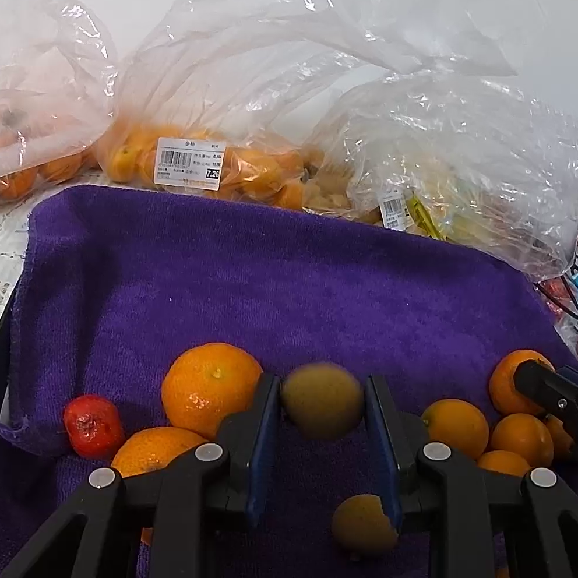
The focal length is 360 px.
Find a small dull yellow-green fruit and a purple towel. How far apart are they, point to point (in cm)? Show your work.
Small dull yellow-green fruit: pixel (321, 406), depth: about 10.5 cm
Purple towel: pixel (268, 285), depth: about 20.8 cm
Gap across the image: about 5.0 cm
Depth gap = 20.8 - 10.5 = 10.3 cm
Straight-line distance = sqrt(gap across the image^2 + depth gap^2) = sqrt(5.0^2 + 10.3^2) = 11.4 cm
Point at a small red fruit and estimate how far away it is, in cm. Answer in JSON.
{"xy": [92, 424], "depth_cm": 9.7}
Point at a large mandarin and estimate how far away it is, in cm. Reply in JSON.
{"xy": [210, 389], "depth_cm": 11.6}
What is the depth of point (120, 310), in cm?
15.9
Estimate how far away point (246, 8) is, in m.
0.10
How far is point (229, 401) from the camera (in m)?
0.12
